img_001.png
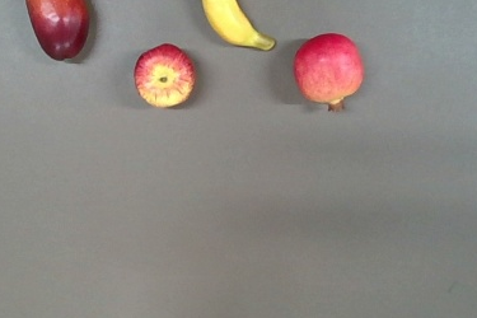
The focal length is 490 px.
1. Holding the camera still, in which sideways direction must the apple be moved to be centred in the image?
right
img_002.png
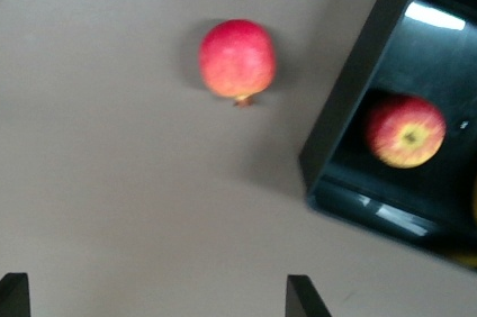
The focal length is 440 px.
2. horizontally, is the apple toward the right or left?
right
